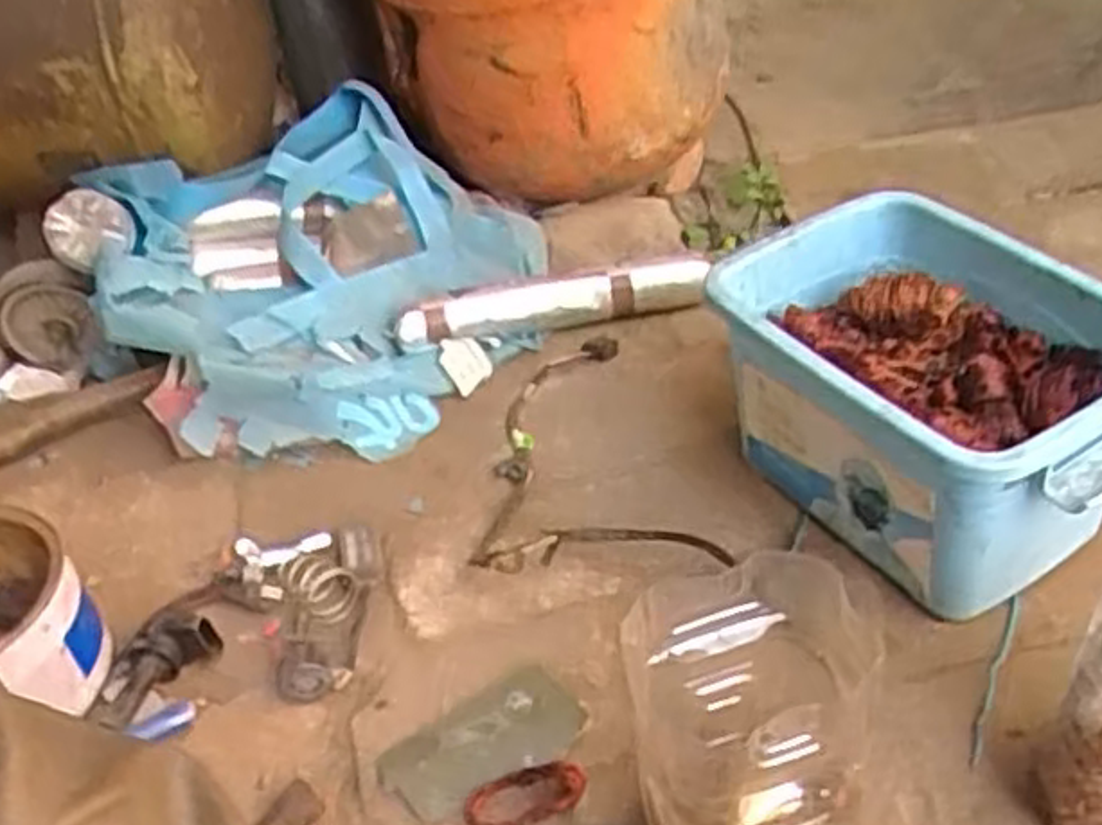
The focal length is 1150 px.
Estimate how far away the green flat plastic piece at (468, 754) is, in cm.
67.9
